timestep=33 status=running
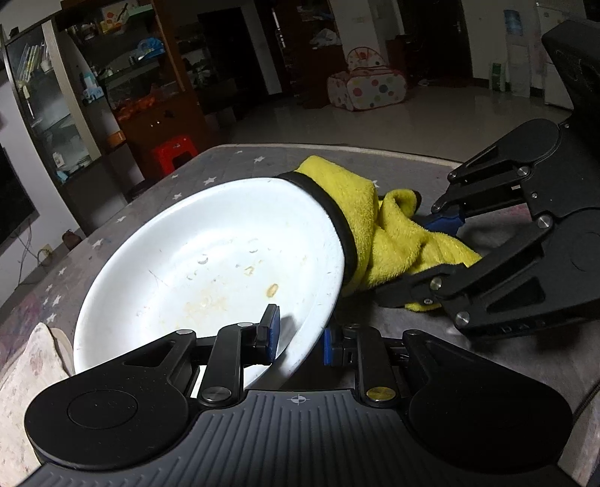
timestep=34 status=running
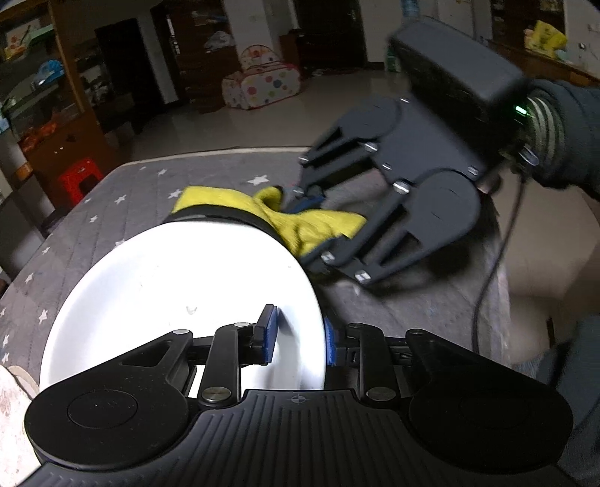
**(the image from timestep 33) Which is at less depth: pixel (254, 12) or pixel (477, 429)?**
pixel (477, 429)

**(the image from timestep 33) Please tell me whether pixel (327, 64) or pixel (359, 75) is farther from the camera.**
pixel (327, 64)

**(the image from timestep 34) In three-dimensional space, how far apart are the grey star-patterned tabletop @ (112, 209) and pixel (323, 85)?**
3.84 meters

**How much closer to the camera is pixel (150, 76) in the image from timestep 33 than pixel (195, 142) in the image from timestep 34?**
0.56 meters

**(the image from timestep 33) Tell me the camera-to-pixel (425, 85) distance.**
3.68 meters

